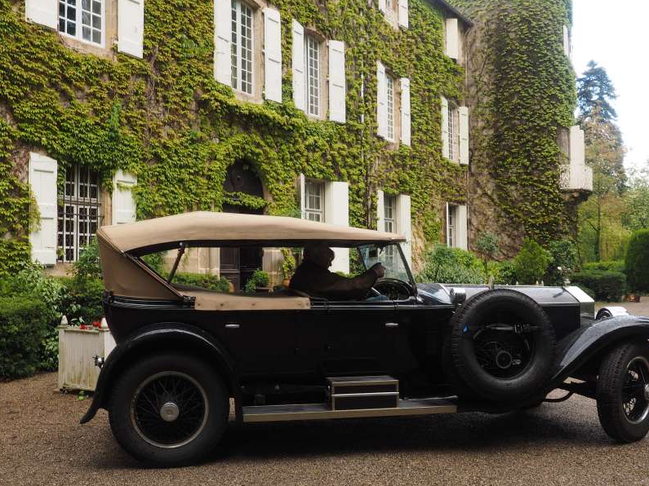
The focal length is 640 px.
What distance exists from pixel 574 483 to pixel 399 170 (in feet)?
47.1

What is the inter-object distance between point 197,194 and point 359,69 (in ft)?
23.1

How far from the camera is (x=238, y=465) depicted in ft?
14.3

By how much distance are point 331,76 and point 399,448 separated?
12.0m

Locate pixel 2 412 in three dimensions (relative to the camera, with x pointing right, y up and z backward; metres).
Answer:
(-3.10, -1.63, -5.96)

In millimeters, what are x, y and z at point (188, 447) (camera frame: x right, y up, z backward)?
(-930, -1403, -4285)

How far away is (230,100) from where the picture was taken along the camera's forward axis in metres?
12.1

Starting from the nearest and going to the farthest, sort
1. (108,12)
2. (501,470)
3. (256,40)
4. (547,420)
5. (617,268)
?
(501,470) < (547,420) < (108,12) < (256,40) < (617,268)

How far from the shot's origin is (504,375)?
4888mm

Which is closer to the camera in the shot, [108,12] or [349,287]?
[349,287]

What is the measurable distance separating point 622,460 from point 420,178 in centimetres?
1481

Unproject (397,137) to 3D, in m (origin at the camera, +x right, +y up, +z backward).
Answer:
(2.07, 2.98, -18.32)

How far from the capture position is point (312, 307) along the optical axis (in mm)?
4678

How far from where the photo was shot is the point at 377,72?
57.2 ft

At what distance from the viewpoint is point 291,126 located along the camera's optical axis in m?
13.7

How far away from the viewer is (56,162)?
935 centimetres

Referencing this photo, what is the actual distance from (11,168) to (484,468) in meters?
7.56

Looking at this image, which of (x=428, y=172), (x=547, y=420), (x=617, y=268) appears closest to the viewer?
(x=547, y=420)

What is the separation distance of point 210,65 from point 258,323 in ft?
27.7

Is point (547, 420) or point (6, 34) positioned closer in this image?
point (547, 420)

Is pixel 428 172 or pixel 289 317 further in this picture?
pixel 428 172

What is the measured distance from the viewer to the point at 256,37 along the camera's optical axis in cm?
1349

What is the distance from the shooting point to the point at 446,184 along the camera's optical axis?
799 inches
